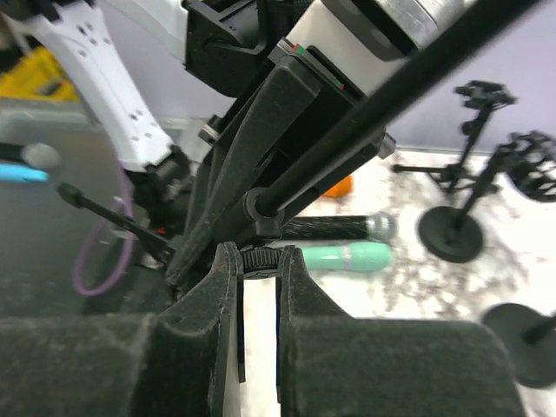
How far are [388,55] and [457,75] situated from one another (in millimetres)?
610

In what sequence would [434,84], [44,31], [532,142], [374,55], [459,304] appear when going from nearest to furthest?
1. [434,84]
2. [374,55]
3. [44,31]
4. [532,142]
5. [459,304]

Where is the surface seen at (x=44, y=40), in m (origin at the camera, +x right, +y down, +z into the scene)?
(-0.246, -0.177, 0.351)

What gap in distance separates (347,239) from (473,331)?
52.6 cm

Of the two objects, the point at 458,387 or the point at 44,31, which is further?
the point at 44,31

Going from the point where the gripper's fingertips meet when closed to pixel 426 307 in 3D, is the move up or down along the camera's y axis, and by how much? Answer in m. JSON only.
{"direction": "down", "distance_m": 0.121}

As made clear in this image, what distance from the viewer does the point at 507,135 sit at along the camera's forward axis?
0.735 m

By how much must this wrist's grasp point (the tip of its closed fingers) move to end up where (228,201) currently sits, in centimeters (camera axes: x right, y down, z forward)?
(-2.0, -2.4, 2.0)

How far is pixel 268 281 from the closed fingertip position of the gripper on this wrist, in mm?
378

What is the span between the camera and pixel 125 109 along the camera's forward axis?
1.363ft

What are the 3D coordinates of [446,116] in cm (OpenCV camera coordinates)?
(34.8, -19.6, 71.2)

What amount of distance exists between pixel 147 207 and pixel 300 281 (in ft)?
1.486

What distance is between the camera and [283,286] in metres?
0.097

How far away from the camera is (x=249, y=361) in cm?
44.2

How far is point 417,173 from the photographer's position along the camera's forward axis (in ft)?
2.188

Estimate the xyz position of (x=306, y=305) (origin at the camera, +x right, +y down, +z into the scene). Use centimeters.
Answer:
(0.6, 2.3, 8.3)

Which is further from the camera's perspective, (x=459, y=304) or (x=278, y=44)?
(x=459, y=304)

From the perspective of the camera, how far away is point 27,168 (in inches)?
25.06

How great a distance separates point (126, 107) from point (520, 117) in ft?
2.454

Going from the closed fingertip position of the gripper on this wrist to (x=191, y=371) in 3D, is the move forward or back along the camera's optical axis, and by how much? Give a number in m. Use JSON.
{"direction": "back", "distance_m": 0.098}

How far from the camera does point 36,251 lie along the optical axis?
0.548m

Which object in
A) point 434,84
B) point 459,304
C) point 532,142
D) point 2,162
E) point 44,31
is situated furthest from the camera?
point 2,162

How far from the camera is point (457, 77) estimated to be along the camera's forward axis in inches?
25.43

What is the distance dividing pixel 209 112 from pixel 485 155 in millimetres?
602

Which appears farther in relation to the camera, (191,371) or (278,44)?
(278,44)

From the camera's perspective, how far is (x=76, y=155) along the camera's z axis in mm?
698

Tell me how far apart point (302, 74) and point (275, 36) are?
0.341ft
